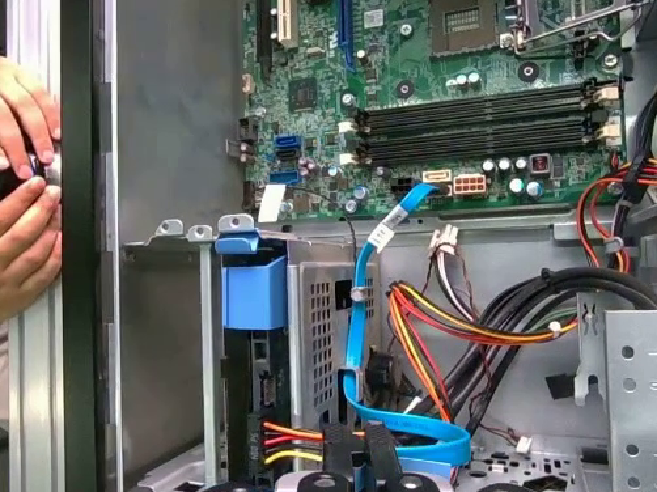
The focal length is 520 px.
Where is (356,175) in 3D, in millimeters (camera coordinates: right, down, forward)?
(19, -47, 348)

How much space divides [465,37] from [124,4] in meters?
0.201

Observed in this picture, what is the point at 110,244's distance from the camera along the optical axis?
23.0cm

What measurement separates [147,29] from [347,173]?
0.150 metres

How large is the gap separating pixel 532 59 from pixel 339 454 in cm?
27.0

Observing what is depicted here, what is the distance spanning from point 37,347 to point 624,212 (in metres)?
0.486

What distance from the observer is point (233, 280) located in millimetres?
218

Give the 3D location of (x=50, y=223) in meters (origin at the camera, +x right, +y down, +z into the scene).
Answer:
(-0.247, -0.020, 0.455)

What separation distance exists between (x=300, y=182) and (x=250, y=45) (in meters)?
0.112

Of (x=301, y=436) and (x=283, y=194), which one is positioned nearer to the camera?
(x=301, y=436)

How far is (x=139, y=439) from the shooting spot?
0.261 meters

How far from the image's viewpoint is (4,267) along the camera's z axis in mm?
441

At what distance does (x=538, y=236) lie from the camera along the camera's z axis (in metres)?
0.318

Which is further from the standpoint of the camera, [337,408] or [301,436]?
[337,408]

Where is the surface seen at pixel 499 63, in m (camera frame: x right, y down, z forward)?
(0.105, -0.113, 0.318)

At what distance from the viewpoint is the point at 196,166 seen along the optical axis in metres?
0.332

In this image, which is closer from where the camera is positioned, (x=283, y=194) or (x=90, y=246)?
(x=90, y=246)

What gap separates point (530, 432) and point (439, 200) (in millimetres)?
155

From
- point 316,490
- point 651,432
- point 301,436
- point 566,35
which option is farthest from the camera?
point 566,35

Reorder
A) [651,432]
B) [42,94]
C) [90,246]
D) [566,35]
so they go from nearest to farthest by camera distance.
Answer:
[651,432] < [90,246] < [566,35] < [42,94]

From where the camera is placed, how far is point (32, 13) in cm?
48.5

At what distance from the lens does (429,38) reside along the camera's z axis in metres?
0.333

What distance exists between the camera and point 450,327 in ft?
0.864
